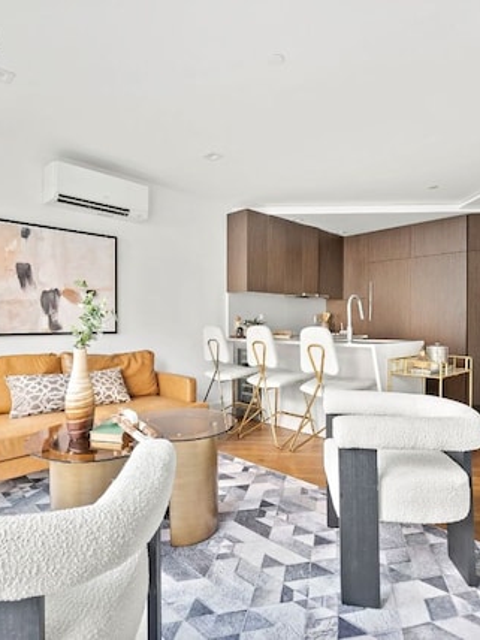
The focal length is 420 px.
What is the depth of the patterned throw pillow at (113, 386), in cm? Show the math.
Opposite edges: (107, 368), (113, 404)
Real size ≈ 26.9 cm
Size in the image = √((113 - 107)² + (404 - 368)²) = 36 px
Distance = focal length · real size / size in the image = 420 · 26.9 / 36 = 313.8 cm
